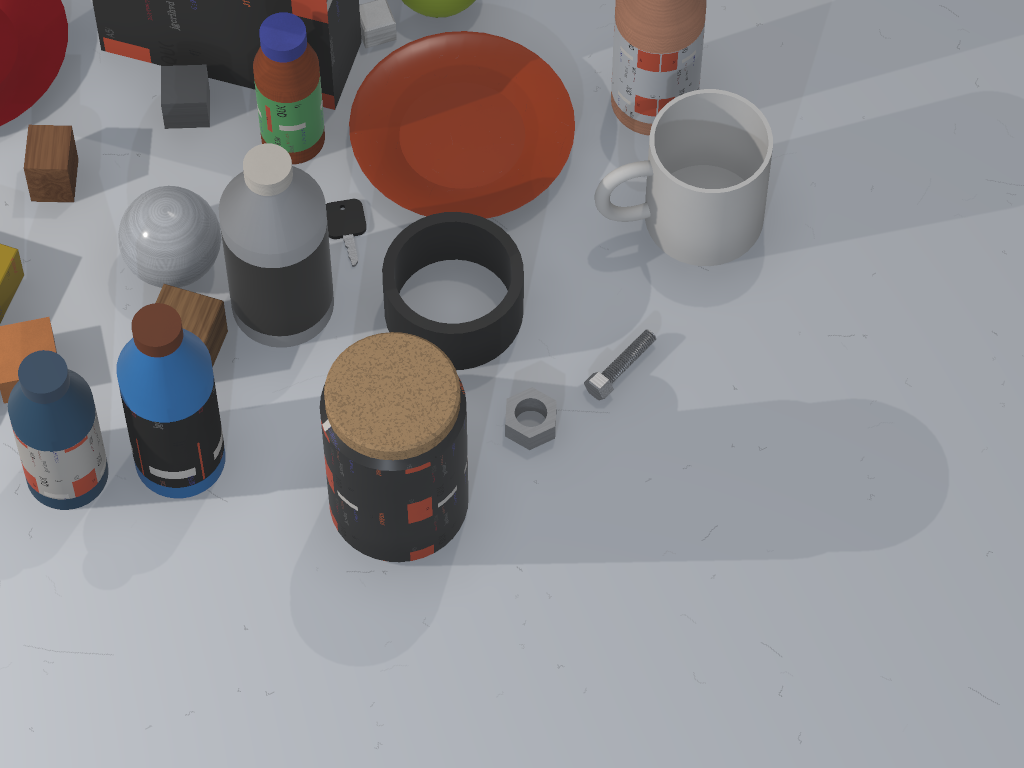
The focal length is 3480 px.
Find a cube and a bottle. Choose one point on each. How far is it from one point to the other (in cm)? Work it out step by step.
Cube: pixel (185, 96), depth ≈ 232.2 cm
Bottle: pixel (57, 432), depth ≈ 212.4 cm
Difference in the image plane ≈ 22.9 cm
Depth difference = 232.2 - 212.4 = 19.8 cm
Total distance = √(difference in the image plane² + depth difference²) = √(22.9² + 19.8²) = 30.3 cm
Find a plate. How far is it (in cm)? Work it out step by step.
Location: (462, 125)
Edge pixels: (350, 118), (574, 129)
Size in pixels = √((574 - 350)² + (129 - 118)²) = 224 px
Physical size ≈ 15.0 cm
Depth = focal length × physical size / size in pixels = 3480 × 15.0 / 224 = 233.0 cm
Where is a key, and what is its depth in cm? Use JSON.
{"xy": [346, 223], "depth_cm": 230.6}
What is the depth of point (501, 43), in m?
2.360
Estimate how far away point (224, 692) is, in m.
2.148
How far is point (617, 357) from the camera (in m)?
2.251
